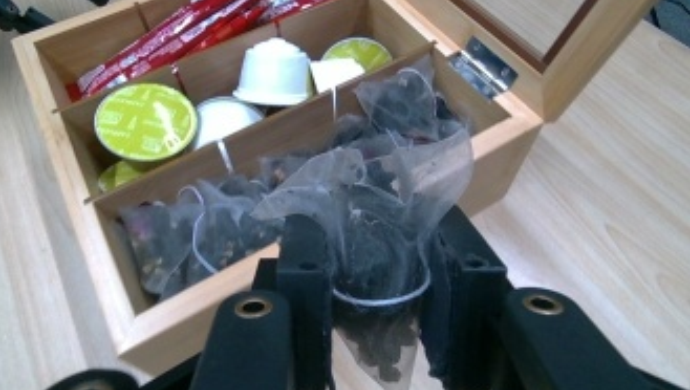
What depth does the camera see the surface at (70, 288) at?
26.8 cm
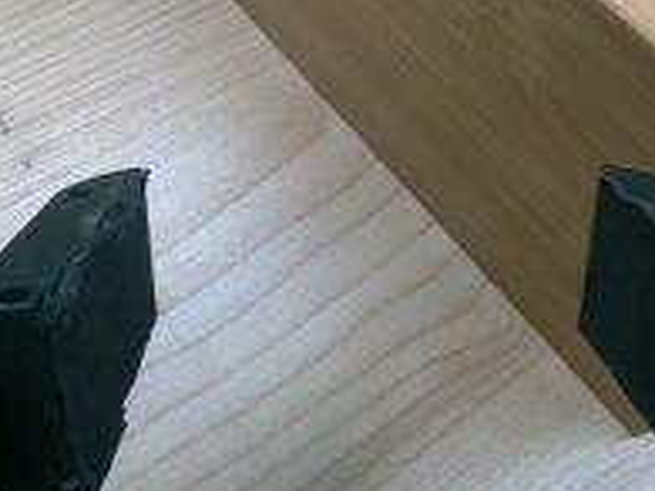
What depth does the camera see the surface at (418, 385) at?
14.8 cm
